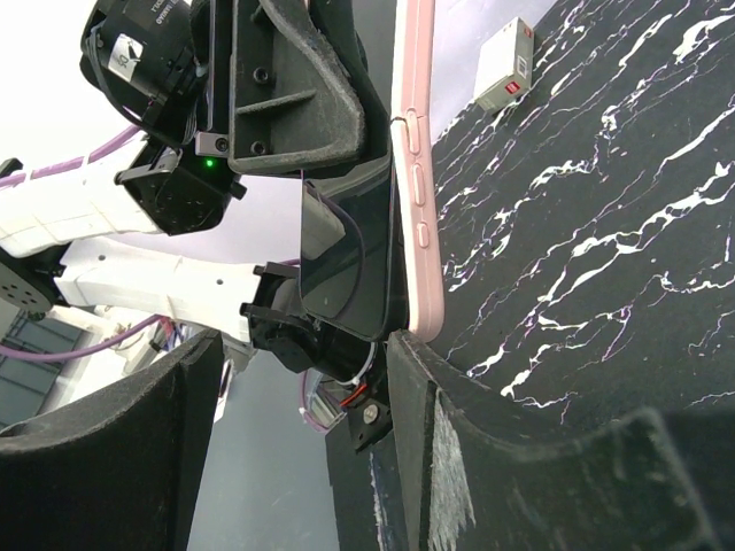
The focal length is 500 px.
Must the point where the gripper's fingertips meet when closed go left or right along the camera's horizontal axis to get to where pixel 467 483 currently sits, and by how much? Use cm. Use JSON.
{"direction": "right", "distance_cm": 3.3}

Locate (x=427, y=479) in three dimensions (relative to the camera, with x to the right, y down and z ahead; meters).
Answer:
(0.011, 0.037, 0.091)

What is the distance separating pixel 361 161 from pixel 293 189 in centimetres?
59.1

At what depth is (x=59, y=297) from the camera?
47.2cm

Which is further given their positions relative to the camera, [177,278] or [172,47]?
[177,278]

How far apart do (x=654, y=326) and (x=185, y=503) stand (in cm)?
30.1

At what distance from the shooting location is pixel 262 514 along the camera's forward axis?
556 mm

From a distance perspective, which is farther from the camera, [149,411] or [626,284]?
[626,284]

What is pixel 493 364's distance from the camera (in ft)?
1.32

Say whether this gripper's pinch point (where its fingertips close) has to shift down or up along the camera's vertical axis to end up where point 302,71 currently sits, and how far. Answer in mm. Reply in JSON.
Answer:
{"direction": "up", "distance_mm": 93}

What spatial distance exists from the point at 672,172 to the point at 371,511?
349 mm

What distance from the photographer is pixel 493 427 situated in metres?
0.07

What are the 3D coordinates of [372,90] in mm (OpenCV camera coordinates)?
(1, -57, 154)

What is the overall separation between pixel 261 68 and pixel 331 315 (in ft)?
0.34

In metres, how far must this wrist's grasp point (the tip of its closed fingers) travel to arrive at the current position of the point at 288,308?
0.32

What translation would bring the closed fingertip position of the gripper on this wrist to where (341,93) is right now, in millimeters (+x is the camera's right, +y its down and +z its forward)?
(12, -76, 7)

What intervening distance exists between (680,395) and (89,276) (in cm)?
47.3

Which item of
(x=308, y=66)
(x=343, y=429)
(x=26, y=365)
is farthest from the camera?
(x=26, y=365)

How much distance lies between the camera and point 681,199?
347mm

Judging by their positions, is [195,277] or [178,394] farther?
[195,277]

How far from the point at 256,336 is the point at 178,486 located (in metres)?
0.38

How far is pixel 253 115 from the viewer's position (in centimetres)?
19.9

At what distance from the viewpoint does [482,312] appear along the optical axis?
1.455ft

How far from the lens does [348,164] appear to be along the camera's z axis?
0.16 m

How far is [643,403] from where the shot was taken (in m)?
0.30

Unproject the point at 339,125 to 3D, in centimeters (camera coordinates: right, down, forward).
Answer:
(-0.9, -4.7, 15.6)

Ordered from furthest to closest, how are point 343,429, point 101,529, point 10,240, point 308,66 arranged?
point 343,429
point 10,240
point 308,66
point 101,529
